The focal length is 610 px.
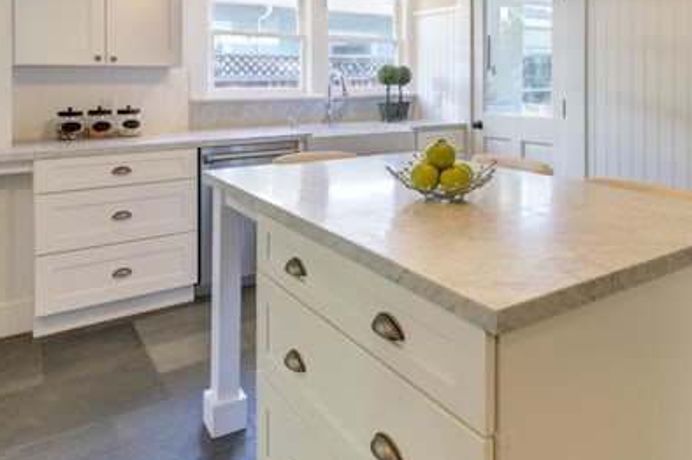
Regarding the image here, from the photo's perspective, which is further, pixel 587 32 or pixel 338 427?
pixel 587 32

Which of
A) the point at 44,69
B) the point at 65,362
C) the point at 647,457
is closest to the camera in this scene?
the point at 647,457

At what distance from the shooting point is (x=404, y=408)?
116 centimetres

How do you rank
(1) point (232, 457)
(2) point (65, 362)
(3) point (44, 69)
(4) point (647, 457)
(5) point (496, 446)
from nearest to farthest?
(5) point (496, 446) → (4) point (647, 457) → (1) point (232, 457) → (2) point (65, 362) → (3) point (44, 69)

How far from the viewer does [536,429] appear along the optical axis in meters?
1.01

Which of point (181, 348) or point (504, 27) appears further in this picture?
point (504, 27)

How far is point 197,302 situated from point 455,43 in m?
2.67

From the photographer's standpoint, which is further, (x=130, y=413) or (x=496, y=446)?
(x=130, y=413)

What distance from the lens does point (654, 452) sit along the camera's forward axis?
1.24m

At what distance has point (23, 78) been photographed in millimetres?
3535

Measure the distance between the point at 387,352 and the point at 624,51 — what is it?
2.86 m

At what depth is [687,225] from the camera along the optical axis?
1336 mm

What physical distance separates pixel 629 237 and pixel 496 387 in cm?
52

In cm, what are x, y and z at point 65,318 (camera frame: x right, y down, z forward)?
(-146, 46, 337)

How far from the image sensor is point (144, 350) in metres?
3.11

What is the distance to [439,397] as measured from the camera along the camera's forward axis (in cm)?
106

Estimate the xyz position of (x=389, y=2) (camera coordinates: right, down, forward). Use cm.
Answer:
(36, -188, 495)

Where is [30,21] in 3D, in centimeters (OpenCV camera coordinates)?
(-165, -110, 327)

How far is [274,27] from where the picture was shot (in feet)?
14.6

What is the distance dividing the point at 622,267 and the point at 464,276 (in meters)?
0.29

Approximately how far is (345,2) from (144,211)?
2.38 metres

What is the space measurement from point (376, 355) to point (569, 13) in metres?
3.11

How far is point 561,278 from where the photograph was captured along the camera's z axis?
3.32ft
